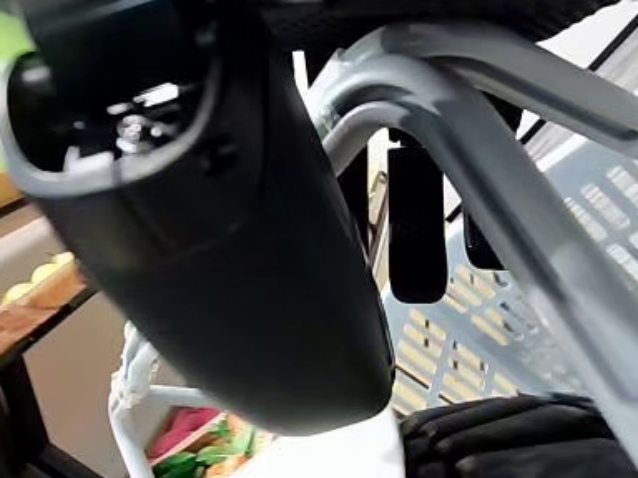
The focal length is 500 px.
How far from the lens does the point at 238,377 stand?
8.0 cm

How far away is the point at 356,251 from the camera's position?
0.253ft

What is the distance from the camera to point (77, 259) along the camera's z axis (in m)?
0.069

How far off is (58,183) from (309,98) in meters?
0.036

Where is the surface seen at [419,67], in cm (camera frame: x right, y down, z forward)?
(1.4, -2.5, 6.9)

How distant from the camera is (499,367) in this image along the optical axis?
1.315 ft

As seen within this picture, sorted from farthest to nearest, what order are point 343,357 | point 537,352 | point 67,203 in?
point 537,352 > point 343,357 > point 67,203

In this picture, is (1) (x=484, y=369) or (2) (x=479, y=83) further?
(1) (x=484, y=369)

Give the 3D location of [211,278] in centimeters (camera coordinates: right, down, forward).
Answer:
(-1.4, 0.5, 6.7)

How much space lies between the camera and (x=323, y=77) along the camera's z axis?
0.248ft

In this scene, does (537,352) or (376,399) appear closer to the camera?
(376,399)

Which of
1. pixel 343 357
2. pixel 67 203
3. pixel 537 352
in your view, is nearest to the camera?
pixel 67 203

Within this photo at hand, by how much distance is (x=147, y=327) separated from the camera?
0.075m

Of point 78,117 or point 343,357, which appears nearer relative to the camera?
point 78,117

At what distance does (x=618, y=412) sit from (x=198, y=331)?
0.063m

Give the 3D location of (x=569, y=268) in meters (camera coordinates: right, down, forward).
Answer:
(0.034, 0.004, 0.064)

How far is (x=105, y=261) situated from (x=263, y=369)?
2.8cm

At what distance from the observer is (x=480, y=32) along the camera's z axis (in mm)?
68

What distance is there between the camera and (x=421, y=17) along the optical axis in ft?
0.223

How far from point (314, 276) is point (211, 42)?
33 millimetres

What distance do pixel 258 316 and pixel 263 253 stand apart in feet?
0.036

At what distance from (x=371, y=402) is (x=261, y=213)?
0.048m

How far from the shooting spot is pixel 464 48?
0.068 metres
